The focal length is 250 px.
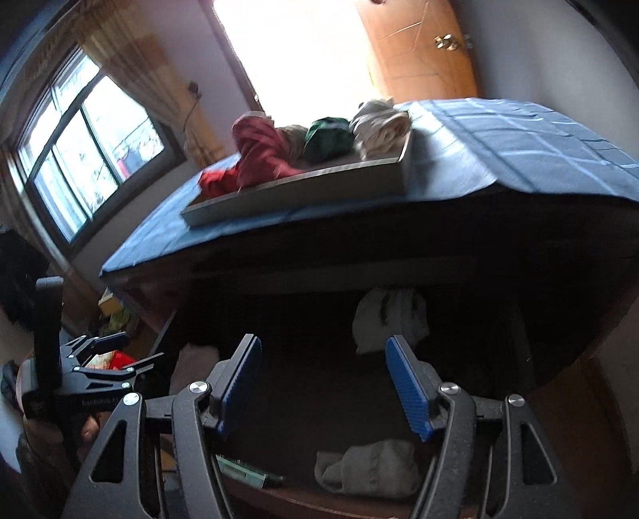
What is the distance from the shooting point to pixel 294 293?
367mm

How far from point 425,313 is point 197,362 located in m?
0.305

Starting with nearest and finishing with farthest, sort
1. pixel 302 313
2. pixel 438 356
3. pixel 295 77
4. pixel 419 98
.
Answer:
pixel 438 356 → pixel 302 313 → pixel 419 98 → pixel 295 77

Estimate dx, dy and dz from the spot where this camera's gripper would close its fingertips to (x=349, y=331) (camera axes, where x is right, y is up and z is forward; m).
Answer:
(0.031, -0.032, 0.163)

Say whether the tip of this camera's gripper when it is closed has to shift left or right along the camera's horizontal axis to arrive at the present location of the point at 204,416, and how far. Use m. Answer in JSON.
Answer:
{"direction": "left", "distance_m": 0.041}

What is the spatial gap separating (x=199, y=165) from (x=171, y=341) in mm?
1251

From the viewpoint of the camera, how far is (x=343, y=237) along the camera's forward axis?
196 millimetres

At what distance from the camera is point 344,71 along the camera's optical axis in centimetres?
115.1

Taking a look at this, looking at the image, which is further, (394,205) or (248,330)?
(248,330)

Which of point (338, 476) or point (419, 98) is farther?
point (419, 98)

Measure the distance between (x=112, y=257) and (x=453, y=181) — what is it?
0.693 meters

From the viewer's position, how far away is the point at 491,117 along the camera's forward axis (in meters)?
0.291

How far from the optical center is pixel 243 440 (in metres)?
0.224

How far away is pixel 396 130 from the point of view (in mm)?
236

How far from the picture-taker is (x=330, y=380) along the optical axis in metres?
0.255

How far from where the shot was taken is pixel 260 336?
332 millimetres

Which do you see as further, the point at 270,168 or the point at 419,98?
the point at 419,98

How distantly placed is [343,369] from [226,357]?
17.3cm

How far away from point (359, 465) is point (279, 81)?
1.708 m

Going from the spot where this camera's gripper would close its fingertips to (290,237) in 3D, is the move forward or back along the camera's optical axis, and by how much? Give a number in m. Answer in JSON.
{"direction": "forward", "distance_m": 0.078}

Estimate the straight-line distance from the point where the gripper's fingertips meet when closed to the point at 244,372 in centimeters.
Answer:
4.9

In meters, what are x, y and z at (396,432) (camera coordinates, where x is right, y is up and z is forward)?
(0.070, -0.148, 0.190)

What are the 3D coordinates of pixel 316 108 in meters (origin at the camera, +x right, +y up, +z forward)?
(-0.035, 1.053, 1.298)

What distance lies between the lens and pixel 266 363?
11.74 inches

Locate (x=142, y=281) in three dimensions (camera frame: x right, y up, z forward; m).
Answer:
(-0.318, -0.011, 0.351)

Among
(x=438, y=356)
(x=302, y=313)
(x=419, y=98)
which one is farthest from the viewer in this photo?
(x=419, y=98)

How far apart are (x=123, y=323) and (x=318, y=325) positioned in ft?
6.791
